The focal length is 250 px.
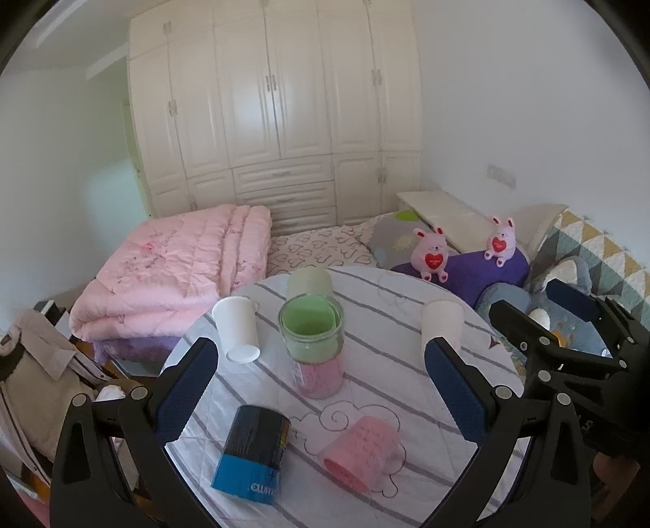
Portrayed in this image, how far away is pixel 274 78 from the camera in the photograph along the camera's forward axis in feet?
4.662

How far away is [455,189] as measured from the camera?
1511 millimetres

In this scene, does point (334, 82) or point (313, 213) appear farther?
point (313, 213)

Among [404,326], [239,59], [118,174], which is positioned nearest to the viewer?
[404,326]

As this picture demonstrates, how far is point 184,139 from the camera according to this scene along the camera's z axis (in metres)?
1.562

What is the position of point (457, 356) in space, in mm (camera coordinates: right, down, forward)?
(56, 36, 87)

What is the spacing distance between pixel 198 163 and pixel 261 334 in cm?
181.2

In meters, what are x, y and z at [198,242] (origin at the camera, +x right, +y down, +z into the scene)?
(-0.568, -0.117, 1.081)

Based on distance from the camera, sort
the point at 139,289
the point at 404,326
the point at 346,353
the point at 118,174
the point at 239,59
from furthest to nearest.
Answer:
the point at 118,174, the point at 239,59, the point at 139,289, the point at 404,326, the point at 346,353

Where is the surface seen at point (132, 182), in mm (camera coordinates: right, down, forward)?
(-2384, -1082, 2392)

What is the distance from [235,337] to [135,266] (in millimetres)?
965

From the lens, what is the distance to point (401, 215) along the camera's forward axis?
1358mm

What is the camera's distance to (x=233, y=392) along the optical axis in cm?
30.0

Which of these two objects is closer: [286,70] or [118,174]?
[286,70]

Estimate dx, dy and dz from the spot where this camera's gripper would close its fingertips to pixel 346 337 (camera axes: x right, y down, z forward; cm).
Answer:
(4.1, 7.2, 24.1)

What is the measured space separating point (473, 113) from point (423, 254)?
1.163 meters

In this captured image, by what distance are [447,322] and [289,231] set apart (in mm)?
1865

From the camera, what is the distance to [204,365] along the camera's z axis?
9.3 centimetres

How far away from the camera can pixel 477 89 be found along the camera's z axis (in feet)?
3.130

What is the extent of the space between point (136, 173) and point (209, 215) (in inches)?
88.18

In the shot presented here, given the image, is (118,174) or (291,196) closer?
(291,196)

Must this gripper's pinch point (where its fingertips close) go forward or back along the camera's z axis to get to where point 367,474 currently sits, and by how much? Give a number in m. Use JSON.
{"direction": "forward", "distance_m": 0.034}

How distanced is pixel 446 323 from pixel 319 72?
6.200 ft

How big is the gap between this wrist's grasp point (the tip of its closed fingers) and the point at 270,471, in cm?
17.2

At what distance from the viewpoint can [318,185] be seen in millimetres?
1914

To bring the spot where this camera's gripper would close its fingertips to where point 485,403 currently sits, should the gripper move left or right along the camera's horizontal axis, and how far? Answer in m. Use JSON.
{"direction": "right", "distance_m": 0.054}

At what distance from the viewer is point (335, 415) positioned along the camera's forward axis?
0.877ft
